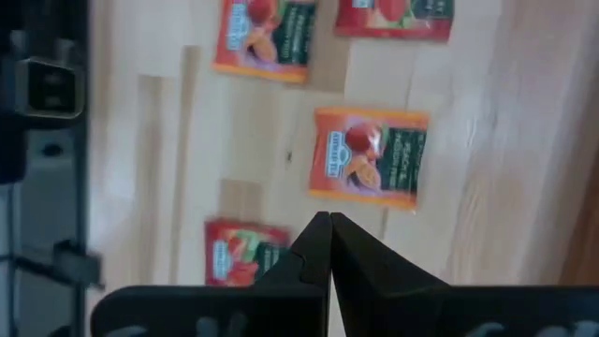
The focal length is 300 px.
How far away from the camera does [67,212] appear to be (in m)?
0.30

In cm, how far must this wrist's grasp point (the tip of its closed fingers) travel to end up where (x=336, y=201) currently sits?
11.5

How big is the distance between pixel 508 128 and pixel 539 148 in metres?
0.02

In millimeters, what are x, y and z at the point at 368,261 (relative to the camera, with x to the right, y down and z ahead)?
(15, 21, 69)

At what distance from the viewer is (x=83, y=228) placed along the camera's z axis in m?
0.30

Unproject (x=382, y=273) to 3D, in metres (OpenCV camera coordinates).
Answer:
(0.017, 0.022, 0.064)

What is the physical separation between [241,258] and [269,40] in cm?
16.9

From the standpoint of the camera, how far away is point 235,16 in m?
0.22

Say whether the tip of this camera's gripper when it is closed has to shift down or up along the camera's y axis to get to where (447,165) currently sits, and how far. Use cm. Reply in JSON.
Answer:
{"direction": "up", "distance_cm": 2.2}

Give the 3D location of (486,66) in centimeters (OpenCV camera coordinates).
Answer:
(11.5, -6.4, 18.7)

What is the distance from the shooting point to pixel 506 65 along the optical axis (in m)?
0.18

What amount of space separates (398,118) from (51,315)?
1.328ft

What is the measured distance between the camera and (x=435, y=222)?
0.21 metres

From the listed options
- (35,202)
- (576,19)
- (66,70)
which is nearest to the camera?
(576,19)

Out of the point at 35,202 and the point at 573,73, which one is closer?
the point at 573,73

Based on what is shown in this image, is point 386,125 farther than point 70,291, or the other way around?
point 70,291

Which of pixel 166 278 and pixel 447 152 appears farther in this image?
pixel 166 278

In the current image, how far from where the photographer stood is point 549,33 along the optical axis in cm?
17.6

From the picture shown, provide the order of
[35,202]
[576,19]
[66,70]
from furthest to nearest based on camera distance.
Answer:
[35,202], [66,70], [576,19]

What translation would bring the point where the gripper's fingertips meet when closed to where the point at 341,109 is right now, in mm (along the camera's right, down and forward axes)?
(17, -60, 102)

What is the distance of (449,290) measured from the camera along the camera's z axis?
0.04 metres

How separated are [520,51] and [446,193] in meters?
0.10

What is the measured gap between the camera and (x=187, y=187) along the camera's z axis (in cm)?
25.8

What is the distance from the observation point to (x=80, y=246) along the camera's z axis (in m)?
0.30

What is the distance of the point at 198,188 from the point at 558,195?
25.3 cm

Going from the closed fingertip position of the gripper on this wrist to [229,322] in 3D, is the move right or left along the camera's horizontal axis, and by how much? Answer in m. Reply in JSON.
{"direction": "left", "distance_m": 0.019}

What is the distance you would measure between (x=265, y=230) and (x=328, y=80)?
123 millimetres
